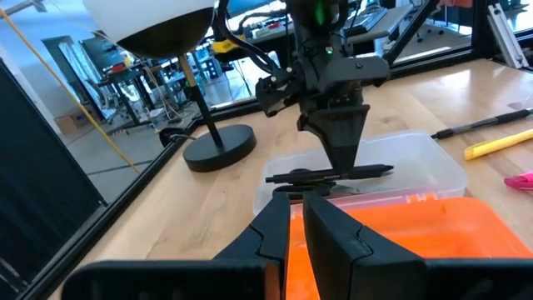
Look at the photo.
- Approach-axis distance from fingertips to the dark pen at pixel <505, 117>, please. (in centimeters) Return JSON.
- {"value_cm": 26.6}
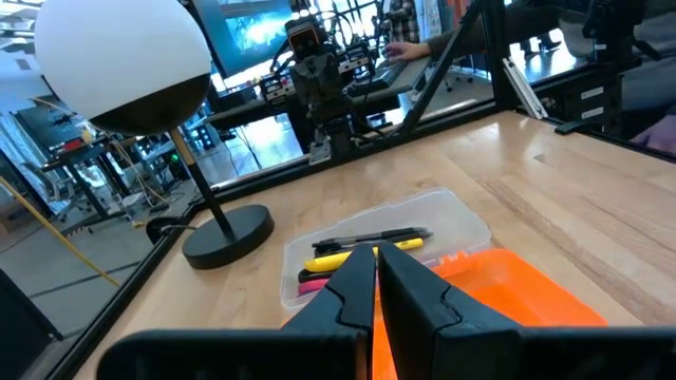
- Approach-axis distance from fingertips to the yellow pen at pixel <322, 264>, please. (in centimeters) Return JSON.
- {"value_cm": 23.2}
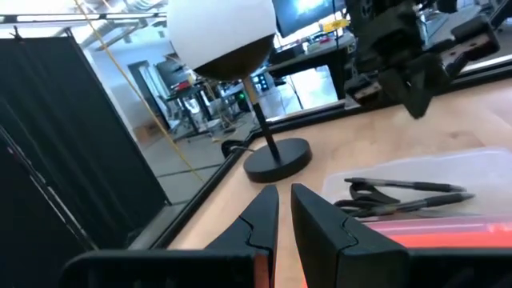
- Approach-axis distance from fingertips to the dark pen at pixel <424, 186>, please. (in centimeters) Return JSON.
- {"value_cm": 19.7}
